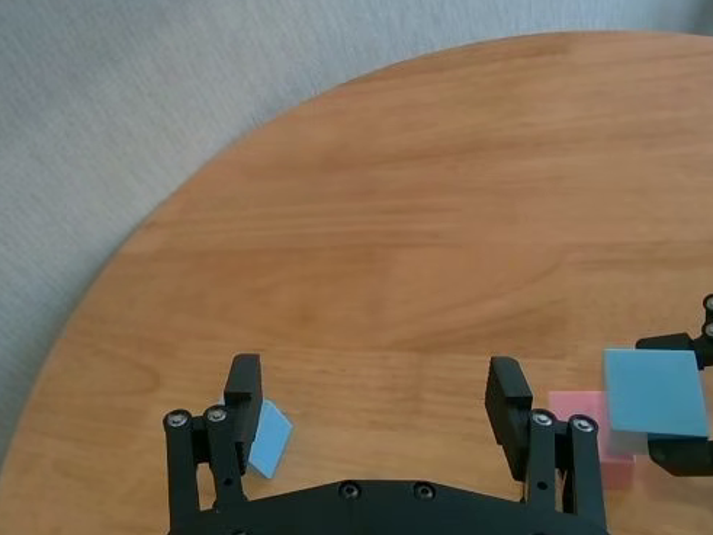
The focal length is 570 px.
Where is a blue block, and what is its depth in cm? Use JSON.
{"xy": [654, 385], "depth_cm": 19.7}
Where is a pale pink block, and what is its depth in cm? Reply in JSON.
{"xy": [617, 458], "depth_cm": 21.9}
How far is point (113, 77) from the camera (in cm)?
43.5
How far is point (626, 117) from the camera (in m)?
0.382
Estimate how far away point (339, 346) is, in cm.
33.6
